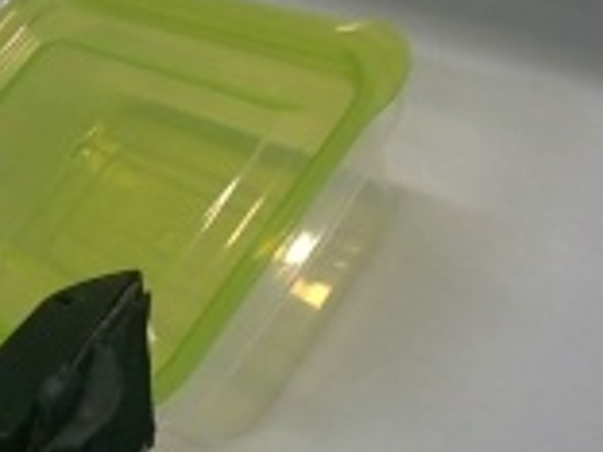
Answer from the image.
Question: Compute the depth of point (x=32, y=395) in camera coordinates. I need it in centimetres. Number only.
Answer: 7.3

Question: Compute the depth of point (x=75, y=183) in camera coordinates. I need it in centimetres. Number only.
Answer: 25.2

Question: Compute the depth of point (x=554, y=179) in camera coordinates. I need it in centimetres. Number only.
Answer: 21.4

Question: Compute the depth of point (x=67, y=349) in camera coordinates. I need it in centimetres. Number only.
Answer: 8.2

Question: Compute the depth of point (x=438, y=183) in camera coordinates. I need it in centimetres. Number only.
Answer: 22.9

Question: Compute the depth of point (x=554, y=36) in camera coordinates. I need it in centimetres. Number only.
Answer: 24.0

